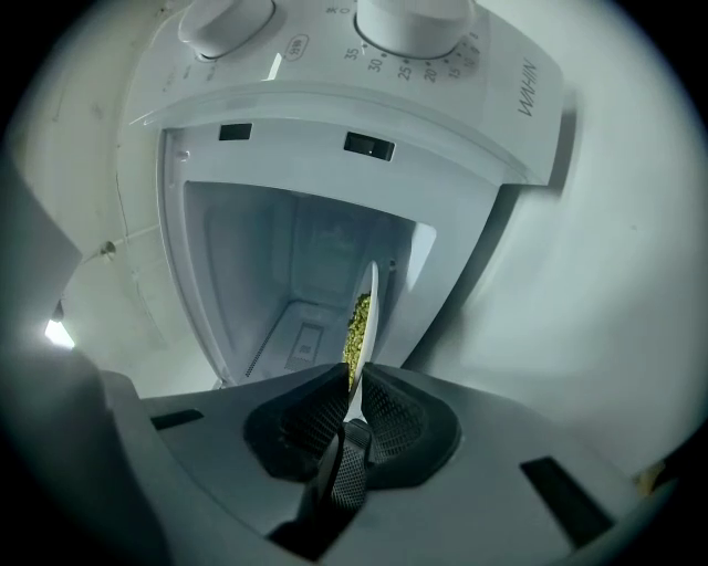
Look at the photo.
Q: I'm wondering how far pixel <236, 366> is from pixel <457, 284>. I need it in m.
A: Looks like 0.295 m.
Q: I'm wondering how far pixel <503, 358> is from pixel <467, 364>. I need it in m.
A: Looks like 0.030 m.
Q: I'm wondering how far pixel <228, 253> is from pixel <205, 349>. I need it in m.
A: Looks like 0.130 m.
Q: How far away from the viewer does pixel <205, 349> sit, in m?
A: It's 0.164 m away.
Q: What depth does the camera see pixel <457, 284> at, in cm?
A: 12.9 cm or so.
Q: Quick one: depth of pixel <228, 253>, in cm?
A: Estimated at 15.8 cm.
